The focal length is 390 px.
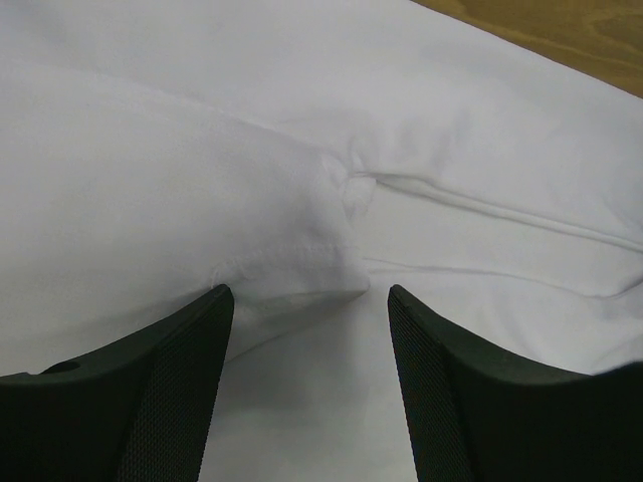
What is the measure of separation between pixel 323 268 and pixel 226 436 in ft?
0.248

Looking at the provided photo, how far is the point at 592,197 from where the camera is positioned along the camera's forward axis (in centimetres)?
23.0

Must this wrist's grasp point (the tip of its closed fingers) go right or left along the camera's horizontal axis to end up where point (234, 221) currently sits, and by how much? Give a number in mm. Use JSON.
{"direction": "left", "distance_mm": 28}

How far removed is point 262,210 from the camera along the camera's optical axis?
0.504 ft

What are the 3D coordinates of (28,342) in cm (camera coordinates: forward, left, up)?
(12.7, 9.6, -3.2)

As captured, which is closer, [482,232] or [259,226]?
[259,226]

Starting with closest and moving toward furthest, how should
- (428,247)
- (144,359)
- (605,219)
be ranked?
(144,359) → (428,247) → (605,219)

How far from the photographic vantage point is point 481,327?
0.194 meters

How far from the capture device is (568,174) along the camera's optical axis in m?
0.222

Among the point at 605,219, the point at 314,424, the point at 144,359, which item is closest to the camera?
the point at 144,359

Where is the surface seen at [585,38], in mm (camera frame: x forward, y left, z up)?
(240, -161, 128)

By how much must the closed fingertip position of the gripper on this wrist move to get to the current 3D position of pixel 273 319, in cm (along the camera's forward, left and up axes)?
(0.8, 1.4, -1.1)

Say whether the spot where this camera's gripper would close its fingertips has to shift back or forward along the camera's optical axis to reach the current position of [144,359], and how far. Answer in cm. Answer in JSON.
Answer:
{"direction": "back", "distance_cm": 6.9}

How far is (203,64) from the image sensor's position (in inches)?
6.01

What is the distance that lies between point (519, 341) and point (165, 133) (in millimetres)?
194

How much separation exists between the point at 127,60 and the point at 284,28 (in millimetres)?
65

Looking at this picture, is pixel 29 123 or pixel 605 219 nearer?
pixel 29 123

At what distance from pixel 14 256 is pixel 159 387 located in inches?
3.12

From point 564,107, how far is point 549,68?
0.079ft

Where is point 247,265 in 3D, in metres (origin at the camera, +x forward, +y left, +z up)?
(0.153, 0.030, -0.008)

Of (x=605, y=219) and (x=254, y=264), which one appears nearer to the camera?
(x=254, y=264)

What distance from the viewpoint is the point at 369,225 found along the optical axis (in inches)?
7.00

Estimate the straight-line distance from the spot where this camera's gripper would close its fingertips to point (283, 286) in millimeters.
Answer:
12

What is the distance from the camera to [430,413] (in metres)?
0.092

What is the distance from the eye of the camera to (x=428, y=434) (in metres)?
0.094

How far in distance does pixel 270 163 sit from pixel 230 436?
0.108 meters

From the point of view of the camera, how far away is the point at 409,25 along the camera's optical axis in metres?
0.189
